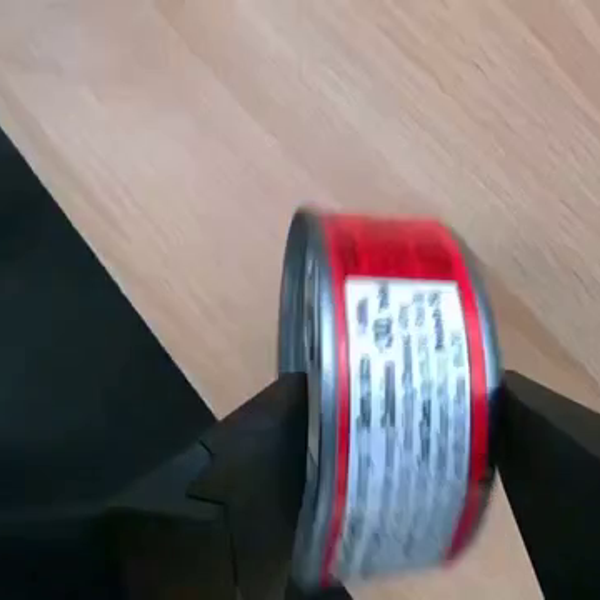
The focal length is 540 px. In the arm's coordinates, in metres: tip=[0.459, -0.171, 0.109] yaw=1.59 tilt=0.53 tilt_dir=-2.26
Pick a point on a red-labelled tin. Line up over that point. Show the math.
Red-labelled tin: at (395, 392)
Where the gripper would land: (407, 394)
Error right in the picture ≈ 0.003 m
Error up in the picture ≈ 0.004 m
Picture right, in the arm's axes = (cos(yaw), sin(yaw)) = (cos(1.59), sin(1.59)) = (-0.019, 1.000)
Picture up, in the arm's axes = (-sin(yaw), cos(yaw)) = (-1.000, -0.019)
Move = error right * picture right + error up * picture up = 0.003 * (-0.019, 1.000) + 0.004 * (-1.000, -0.019) = (-0.004, 0.003) m
Target = tip + move = (0.459, -0.171) + (-0.004, 0.003) = (0.455, -0.168) m
Length of the move = sqrt((-0.004)^2 + 0.003^2) = 0.005 m
Lined up before the move (within 0.02 m)? 0.005 < 0.02, so yes
